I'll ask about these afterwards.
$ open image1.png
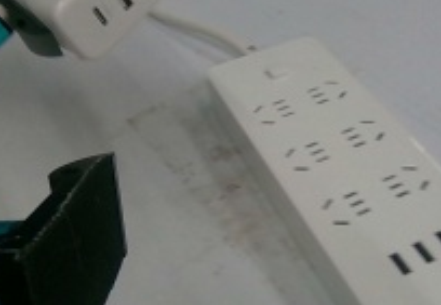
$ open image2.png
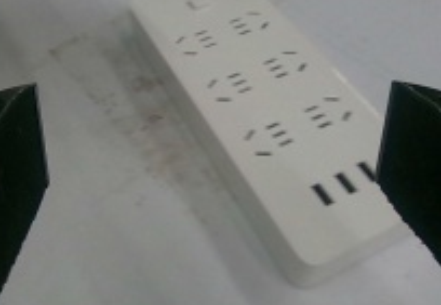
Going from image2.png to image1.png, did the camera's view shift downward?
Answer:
no
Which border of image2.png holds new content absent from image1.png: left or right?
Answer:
right
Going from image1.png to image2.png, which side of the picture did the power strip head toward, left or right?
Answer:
left
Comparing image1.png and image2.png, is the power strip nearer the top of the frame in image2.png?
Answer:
yes
